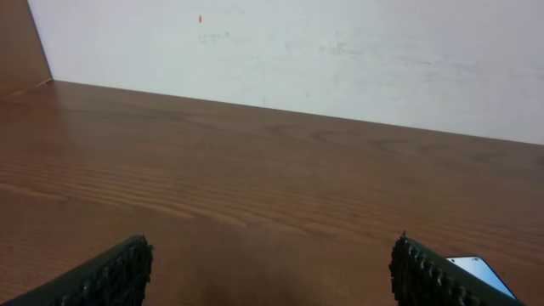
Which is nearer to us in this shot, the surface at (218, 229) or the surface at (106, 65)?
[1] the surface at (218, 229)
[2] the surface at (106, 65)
1
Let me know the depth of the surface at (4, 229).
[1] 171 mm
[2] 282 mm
2
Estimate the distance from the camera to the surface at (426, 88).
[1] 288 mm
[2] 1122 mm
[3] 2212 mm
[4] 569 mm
4
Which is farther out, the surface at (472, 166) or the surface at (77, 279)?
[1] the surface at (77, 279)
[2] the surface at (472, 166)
2
